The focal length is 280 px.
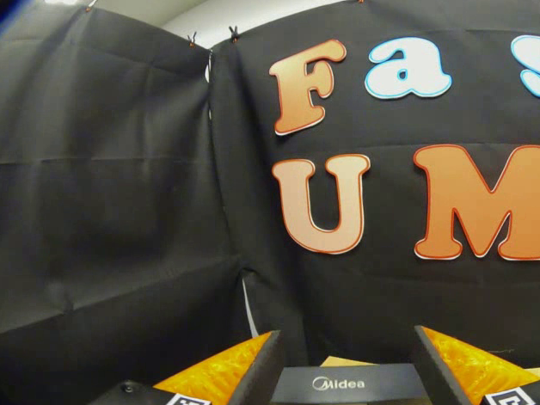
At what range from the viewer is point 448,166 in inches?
21.51

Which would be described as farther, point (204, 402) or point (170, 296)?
point (170, 296)

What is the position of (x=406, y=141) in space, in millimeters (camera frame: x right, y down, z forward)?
(335, -182, 617)

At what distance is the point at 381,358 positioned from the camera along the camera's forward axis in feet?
2.315

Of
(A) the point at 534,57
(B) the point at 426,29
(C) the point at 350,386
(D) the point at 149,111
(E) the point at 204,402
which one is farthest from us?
(D) the point at 149,111

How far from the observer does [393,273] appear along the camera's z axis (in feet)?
2.183

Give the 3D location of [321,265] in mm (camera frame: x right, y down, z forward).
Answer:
(157, 226, 838)

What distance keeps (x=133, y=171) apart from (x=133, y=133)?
13.5 cm

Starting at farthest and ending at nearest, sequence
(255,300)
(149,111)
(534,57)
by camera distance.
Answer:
(255,300), (149,111), (534,57)

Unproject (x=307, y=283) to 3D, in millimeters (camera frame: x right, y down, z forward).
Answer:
(121, 318, 908)

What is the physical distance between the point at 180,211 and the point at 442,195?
2.538ft

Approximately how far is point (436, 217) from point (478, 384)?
2.007 ft

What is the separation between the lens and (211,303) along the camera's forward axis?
2.966 ft

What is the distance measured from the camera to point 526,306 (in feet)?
1.365

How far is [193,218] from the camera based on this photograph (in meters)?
0.919

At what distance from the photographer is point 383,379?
151 millimetres

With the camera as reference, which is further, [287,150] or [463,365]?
[287,150]

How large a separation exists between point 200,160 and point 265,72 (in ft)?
1.435

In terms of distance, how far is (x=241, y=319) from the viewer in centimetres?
104.0

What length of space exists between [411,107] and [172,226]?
791 millimetres

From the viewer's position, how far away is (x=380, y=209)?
67.8cm

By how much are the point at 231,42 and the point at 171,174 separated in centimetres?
76.3

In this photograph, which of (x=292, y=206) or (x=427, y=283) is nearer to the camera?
(x=427, y=283)
